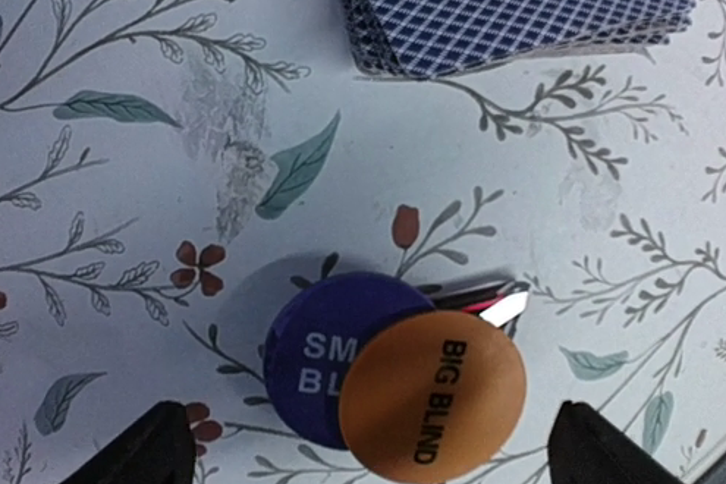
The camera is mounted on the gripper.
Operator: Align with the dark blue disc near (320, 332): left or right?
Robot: left
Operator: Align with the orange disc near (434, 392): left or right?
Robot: right
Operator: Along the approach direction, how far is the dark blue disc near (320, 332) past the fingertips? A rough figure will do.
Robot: 0.02 meters
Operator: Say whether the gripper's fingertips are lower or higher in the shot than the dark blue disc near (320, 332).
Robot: lower
